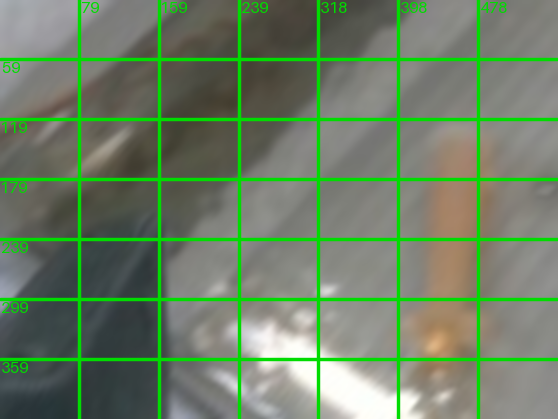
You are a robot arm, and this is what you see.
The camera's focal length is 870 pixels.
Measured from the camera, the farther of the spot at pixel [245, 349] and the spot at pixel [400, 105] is the spot at pixel [400, 105].
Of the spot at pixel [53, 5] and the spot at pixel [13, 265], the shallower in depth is the spot at pixel [13, 265].
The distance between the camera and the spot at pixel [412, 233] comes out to 29.2 cm.
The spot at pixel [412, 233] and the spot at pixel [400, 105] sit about 6.4 cm from each other.
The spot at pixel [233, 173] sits 28.9 cm from the camera.
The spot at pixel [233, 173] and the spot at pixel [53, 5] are 18.3 cm apart.
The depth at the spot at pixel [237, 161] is 28.7 cm.
